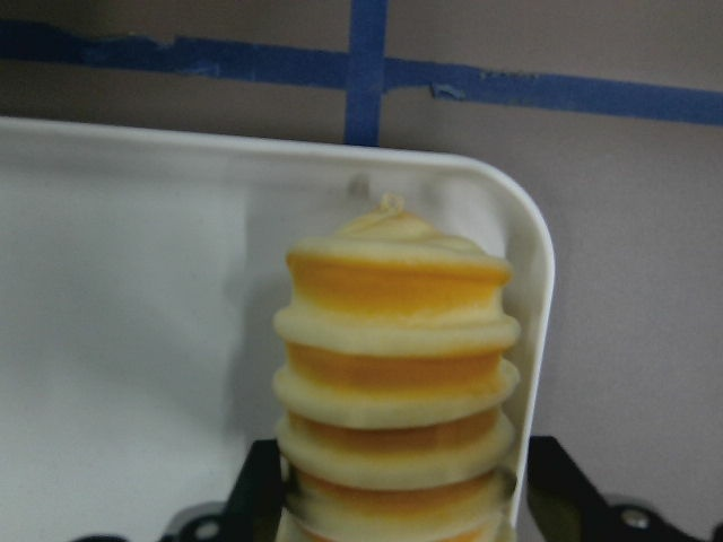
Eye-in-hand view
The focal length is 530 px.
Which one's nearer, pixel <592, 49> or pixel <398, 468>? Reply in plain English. Out of pixel <592, 49> and pixel <398, 468>, closest to the camera is pixel <398, 468>.
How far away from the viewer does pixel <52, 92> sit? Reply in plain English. In this image, the depth of pixel <52, 92> is roughly 14.0 centimeters.
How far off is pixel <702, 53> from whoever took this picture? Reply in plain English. Pixel <702, 53> has a depth from the camera of 15.1 centimeters.
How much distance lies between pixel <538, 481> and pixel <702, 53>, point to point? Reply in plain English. As the crow flies, pixel <538, 481> to pixel <702, 53> is 13.0 centimeters.
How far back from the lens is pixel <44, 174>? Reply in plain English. The depth of pixel <44, 174> is 14.2 centimeters.
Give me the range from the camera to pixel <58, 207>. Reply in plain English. The camera depth at pixel <58, 207> is 14.5 centimeters.
